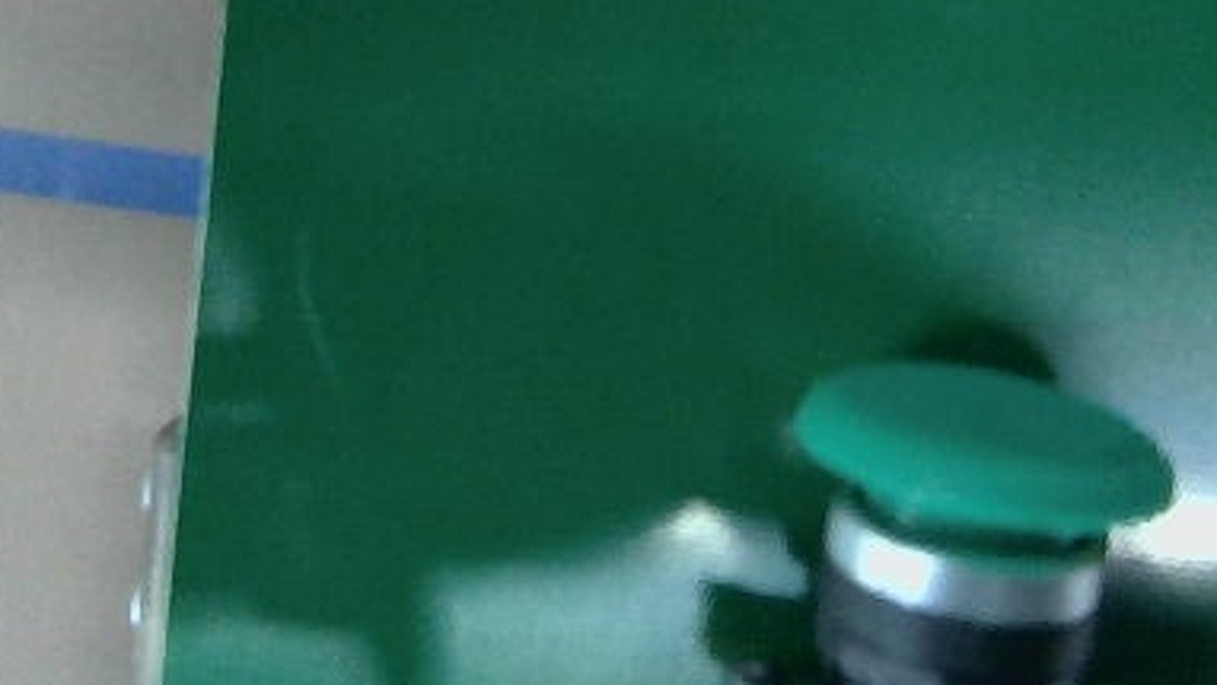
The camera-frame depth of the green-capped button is fifteen centimetres.
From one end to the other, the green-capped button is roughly four centimetres.
